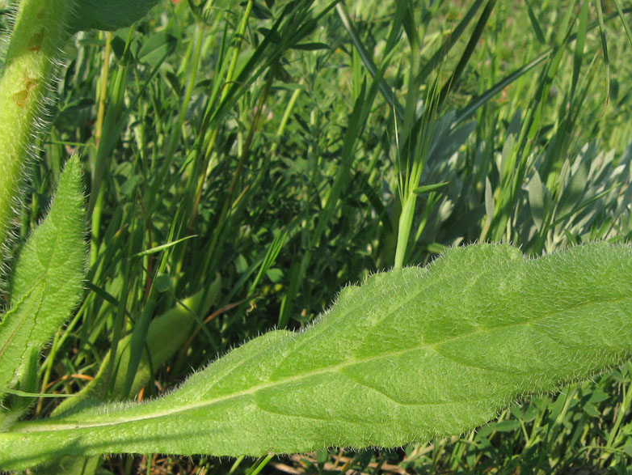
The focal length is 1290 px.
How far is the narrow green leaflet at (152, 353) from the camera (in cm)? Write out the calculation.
Opposite edges: (52, 413), (220, 278)
True size ≈ 6.2 cm
Apparent size = sqrt((220 - 52)^2 + (413 - 278)^2) = 216 px
Depth = focal length * true size / apparent size = 1290 * 6.2 / 216 = 37.0 cm
